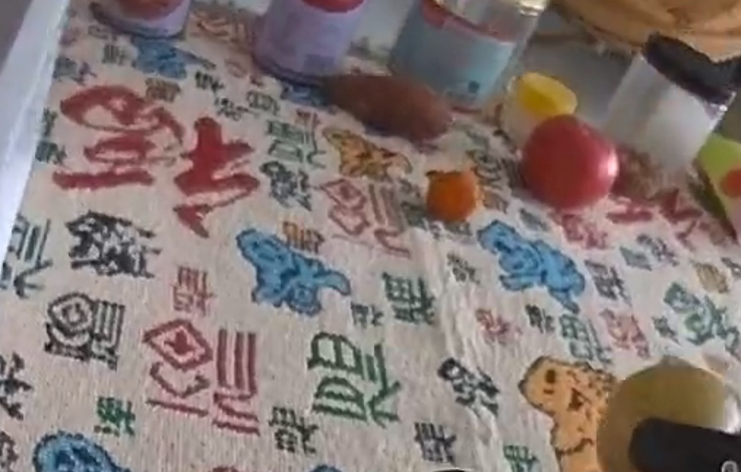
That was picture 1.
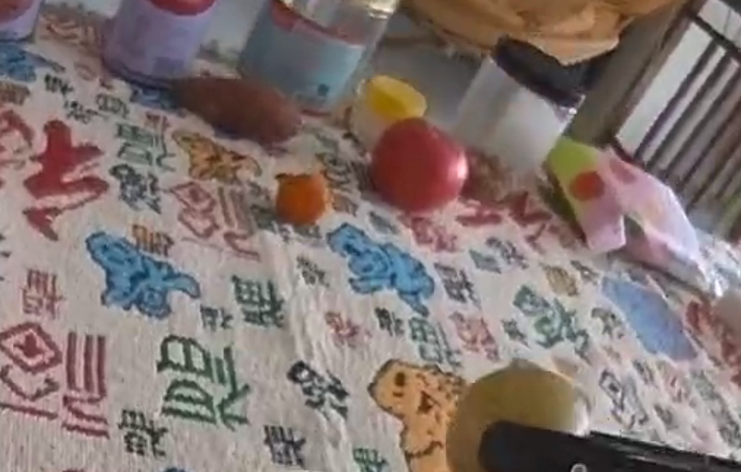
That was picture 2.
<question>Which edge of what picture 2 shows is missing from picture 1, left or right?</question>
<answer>right</answer>
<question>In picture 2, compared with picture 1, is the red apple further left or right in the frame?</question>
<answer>left</answer>
